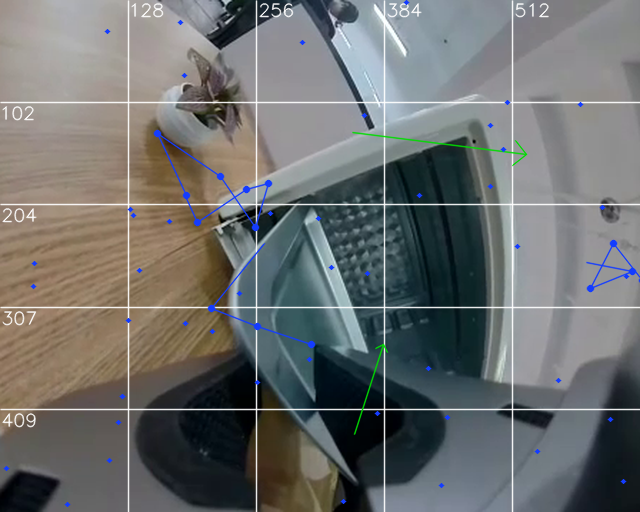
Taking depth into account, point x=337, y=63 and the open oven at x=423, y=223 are 39.8 centimeters apart.
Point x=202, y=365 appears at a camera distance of 6.8 centimeters.
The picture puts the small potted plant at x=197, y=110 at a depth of 12.4 centimeters.
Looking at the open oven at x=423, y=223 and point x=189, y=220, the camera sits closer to point x=189, y=220.
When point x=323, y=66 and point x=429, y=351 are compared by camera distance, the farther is point x=323, y=66.
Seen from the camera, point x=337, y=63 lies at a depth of 38.7 centimeters.
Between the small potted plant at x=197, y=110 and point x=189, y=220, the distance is 9.2 centimeters.
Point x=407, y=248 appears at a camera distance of 43.4 centimeters.
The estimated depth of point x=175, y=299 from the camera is 13.0 centimeters.
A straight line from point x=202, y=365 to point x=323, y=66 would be 57.2 centimeters long.
